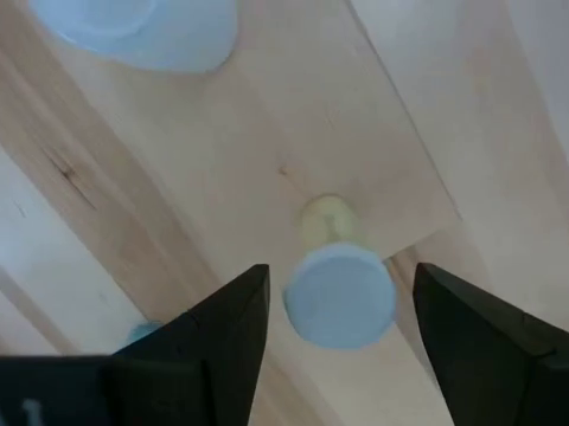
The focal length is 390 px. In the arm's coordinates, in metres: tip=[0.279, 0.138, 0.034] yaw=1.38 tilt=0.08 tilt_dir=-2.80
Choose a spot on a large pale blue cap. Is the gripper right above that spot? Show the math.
Large pale blue cap: at (341, 289)
Going straight down, the gripper lands at: (344, 284)
Gap right in the image: about -0.001 m
Gap up in the image: about 0.007 m
Image right, in the arm's axes = (cos(yaw), sin(yaw)) = (cos(1.38), sin(1.38)) = (0.190, 0.982)
Image up, in the arm's axes = (-sin(yaw), cos(yaw)) = (-0.982, 0.190)
Move = gap right * image right + gap up * image up = -0.001 * (0.190, 0.982) + 0.007 * (-0.982, 0.190) = (-0.007, 0.000) m
Target = tip + move = (0.279, 0.138) + (-0.007, 0.000) = (0.272, 0.138) m
Length of the move = sqrt((-0.007)^2 + 0.000^2) = 0.007 m
Lined up (within 0.02 m)? 0.007 < 0.02, so yes
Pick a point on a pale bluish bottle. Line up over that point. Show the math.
Pale bluish bottle: at (173, 36)
Going straight down, the gripper lands at: (344, 284)
Gap right in the image: about -0.040 m
Gap up in the image: about 0.065 m
Image right, in the arm's axes = (cos(yaw), sin(yaw)) = (cos(1.38), sin(1.38)) = (0.190, 0.982)
Image up, in the arm's axes = (-sin(yaw), cos(yaw)) = (-0.982, 0.190)
Move = gap right * image right + gap up * image up = -0.040 * (0.190, 0.982) + 0.065 * (-0.982, 0.190) = (-0.071, -0.027) m
Target = tip + move = (0.279, 0.138) + (-0.071, -0.027) = (0.208, 0.111) m
Length of the move = sqrt((-0.071)^2 + (-0.027)^2) = 0.076 m
Already lined up (within 0.02 m)? 0.076 >= 0.02, so no
